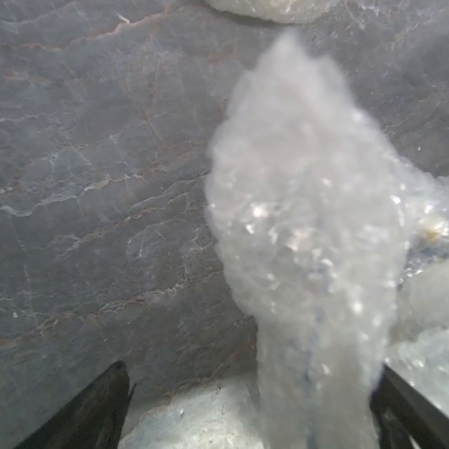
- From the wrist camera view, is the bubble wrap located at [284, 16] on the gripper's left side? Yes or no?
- No
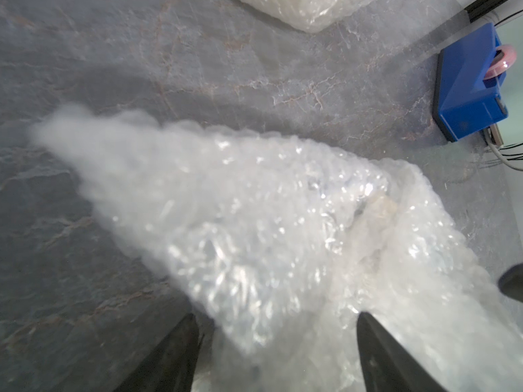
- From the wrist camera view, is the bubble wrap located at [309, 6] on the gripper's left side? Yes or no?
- No
